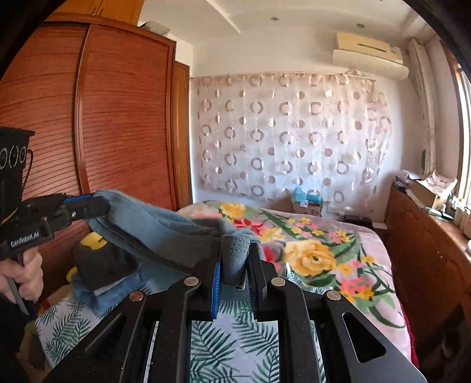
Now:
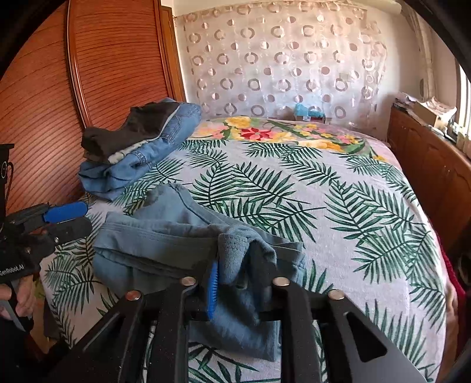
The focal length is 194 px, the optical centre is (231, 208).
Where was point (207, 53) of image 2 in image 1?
[216, 124]
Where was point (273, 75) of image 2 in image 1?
[277, 156]
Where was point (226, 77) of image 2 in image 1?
[231, 152]
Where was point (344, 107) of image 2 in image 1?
[343, 192]
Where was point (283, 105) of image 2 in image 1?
[282, 187]
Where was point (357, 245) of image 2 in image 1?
hidden
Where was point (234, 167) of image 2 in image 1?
hidden
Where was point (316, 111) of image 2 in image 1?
[314, 195]
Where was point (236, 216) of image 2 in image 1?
hidden
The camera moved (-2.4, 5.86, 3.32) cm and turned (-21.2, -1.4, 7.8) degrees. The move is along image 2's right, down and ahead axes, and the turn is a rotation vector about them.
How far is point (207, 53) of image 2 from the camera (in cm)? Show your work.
Match in image 1: (216, 124)
Lens distortion: too large to triangulate
Estimated depth ≈ 179.1 cm
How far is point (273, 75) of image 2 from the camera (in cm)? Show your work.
Match in image 1: (277, 156)
Lens distortion: too large to triangulate
Estimated depth ≈ 176.9 cm
